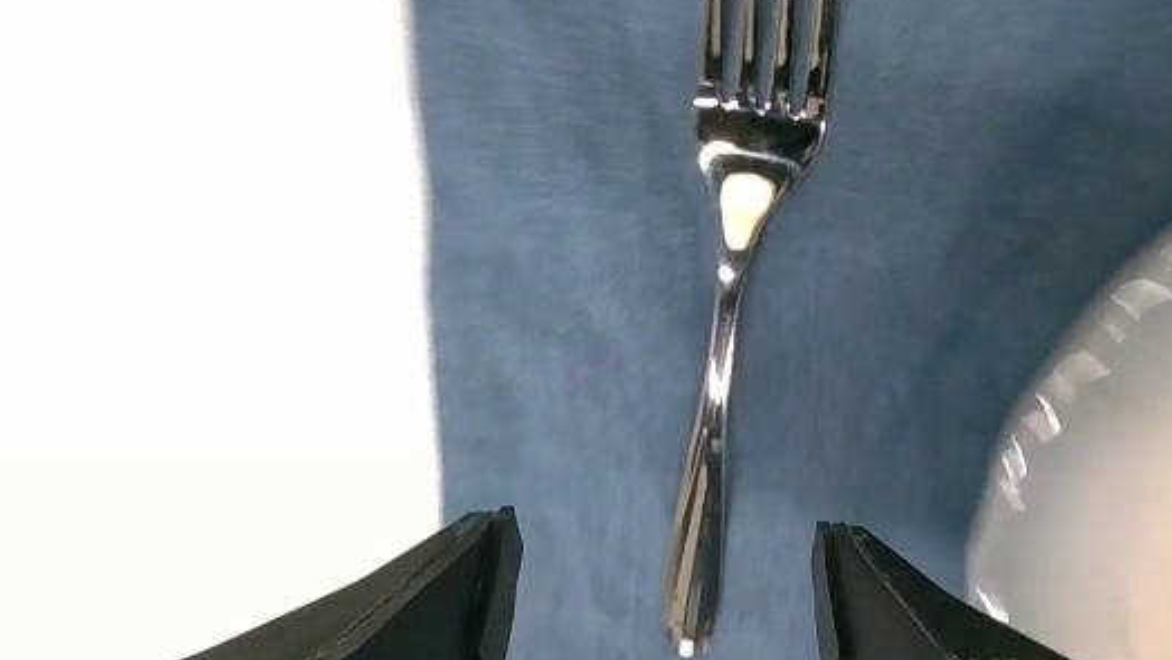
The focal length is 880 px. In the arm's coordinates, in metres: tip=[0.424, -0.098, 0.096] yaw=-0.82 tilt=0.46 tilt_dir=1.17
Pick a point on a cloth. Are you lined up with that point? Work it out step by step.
Cloth: at (1061, 68)
Going straight down, the gripper lands at: (728, 387)
Offset right in the image ≈ 0.061 m
Offset up in the image ≈ 0.071 m
Image right, in the arm's axes = (cos(yaw), sin(yaw)) = (cos(-0.82), sin(-0.82)) = (0.682, -0.731)
Image up, in the arm's axes = (-sin(yaw), cos(yaw)) = (0.731, 0.682)
Move = offset right * image right + offset up * image up = 0.061 * (0.682, -0.731) + 0.071 * (0.731, 0.682) = (0.094, 0.004) m
New position = tip + move = (0.424, -0.098) + (0.094, 0.004) = (0.518, -0.094) m
Length of the move = sqrt(0.094^2 + 0.004^2) = 0.094 m
Lined up (within 0.02 m)? 0.094 >= 0.02, so no
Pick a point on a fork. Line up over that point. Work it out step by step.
Fork: at (757, 119)
Going straight down, the gripper lands at: (728, 387)
Offset right in the image ≈ 0.006 m
Offset up in the image ≈ 0.060 m
Image right, in the arm's axes = (cos(yaw), sin(yaw)) = (cos(-0.82), sin(-0.82)) = (0.682, -0.731)
Image up, in the arm's axes = (-sin(yaw), cos(yaw)) = (0.731, 0.682)
Move = offset right * image right + offset up * image up = 0.006 * (0.682, -0.731) + 0.060 * (0.731, 0.682) = (0.048, 0.037) m
New position = tip + move = (0.424, -0.098) + (0.048, 0.037) = (0.472, -0.061) m
Length of the move = sqrt(0.048^2 + 0.037^2) = 0.061 m
Already lined up (within 0.02 m)? 0.061 >= 0.02, so no
